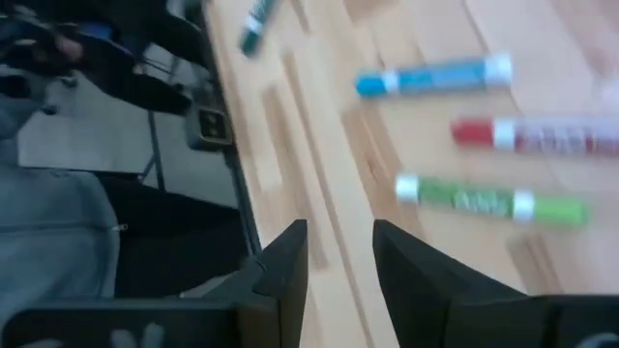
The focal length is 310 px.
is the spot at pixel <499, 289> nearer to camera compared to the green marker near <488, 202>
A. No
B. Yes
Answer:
B
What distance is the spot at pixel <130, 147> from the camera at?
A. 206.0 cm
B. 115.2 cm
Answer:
A
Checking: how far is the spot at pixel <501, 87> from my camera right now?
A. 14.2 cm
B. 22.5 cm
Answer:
B
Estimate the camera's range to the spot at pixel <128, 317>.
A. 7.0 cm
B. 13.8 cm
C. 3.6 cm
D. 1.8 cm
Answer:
C
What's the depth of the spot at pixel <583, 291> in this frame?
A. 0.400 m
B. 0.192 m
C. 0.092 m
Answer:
B
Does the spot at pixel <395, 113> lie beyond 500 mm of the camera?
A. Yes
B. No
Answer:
B
